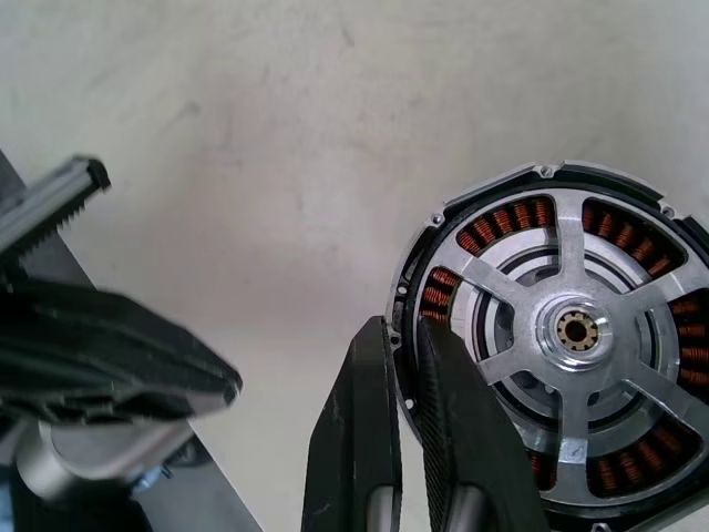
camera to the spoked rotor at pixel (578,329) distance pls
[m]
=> 0.090 meters.
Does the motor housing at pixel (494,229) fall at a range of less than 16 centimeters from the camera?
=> Yes.
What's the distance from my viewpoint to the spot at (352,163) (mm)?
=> That's 173 millimeters.
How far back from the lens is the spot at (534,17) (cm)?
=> Somewhere near 16.1 centimeters.
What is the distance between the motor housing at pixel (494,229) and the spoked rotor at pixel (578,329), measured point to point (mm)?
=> Roughly 28 millimeters.
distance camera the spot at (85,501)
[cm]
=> Roughly 29.8 centimeters from the viewpoint.
